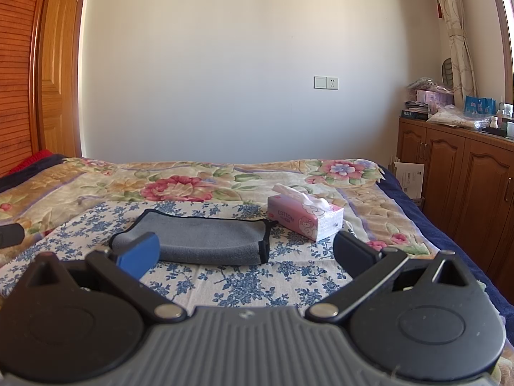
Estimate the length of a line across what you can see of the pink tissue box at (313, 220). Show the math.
Physical size: about 17.6 cm
Opposite edges: (267, 212), (342, 226)
Size in pixels = sqrt((342 - 267)^2 + (226 - 212)^2) = 76 px
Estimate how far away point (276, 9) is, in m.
1.60
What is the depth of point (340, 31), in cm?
161.4
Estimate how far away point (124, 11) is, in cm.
164.8
